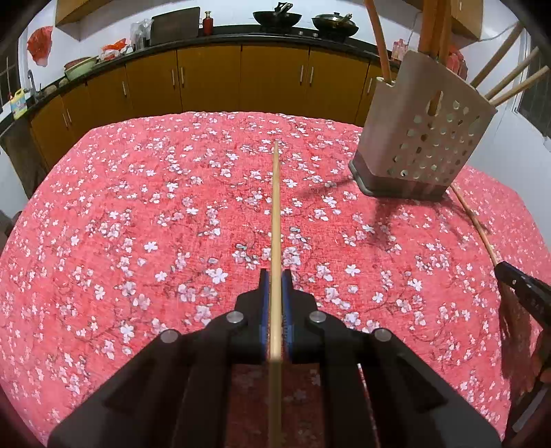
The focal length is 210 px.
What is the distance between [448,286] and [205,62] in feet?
4.512

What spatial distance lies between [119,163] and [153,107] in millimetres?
1279

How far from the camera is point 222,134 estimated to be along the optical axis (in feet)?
0.803

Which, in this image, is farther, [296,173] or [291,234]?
[296,173]

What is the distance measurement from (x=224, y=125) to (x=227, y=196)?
14.2 cm

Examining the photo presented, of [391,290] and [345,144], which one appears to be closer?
[391,290]

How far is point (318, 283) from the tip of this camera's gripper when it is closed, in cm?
3.0

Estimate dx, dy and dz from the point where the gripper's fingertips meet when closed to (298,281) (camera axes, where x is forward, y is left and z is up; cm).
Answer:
(0.3, -1.6, -0.2)

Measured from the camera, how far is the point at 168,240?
0.470 ft

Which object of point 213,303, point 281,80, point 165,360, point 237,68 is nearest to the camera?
point 165,360

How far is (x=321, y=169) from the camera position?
214 millimetres

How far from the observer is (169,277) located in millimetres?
125

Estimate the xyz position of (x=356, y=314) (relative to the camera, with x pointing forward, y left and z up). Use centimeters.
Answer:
(12.1, -5.3, -5.8)

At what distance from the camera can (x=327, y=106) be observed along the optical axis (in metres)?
1.181

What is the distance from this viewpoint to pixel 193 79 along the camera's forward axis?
986 mm

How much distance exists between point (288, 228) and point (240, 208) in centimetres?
4.3

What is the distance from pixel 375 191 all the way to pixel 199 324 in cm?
19.3

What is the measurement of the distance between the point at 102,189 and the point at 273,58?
119.6cm

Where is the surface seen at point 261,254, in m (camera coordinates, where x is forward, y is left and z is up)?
(0.144, 0.009, -0.020)

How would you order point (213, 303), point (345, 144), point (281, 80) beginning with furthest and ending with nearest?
point (281, 80) → point (345, 144) → point (213, 303)

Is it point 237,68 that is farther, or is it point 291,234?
point 237,68

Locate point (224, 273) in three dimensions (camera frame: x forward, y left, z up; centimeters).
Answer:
(13.2, 3.2, -3.1)

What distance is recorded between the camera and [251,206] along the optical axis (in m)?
0.171

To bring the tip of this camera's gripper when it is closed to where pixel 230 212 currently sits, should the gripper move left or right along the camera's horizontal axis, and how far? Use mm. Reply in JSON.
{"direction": "left", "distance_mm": 35}

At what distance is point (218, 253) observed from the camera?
0.464ft

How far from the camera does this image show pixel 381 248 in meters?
0.155

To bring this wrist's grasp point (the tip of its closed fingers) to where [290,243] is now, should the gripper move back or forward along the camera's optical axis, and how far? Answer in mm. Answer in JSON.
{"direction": "forward", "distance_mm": 22}
